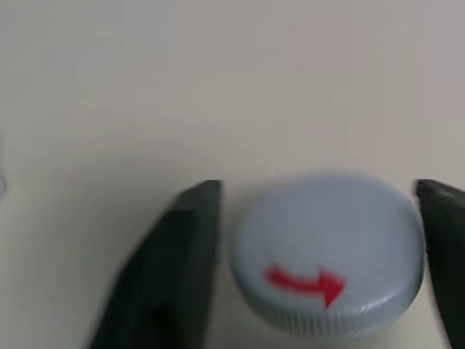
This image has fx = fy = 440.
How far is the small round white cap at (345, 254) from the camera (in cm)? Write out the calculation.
True span ~ 4.8 cm
Edge pixels: (228, 254), (424, 254)
Span in the image = 424 - 228 = 196 px
Depth = focal length * true span / span in the image = 440 * 4.8 / 196 = 10.8 cm
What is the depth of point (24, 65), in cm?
23.7
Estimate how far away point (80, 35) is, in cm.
24.8
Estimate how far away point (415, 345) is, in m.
0.147
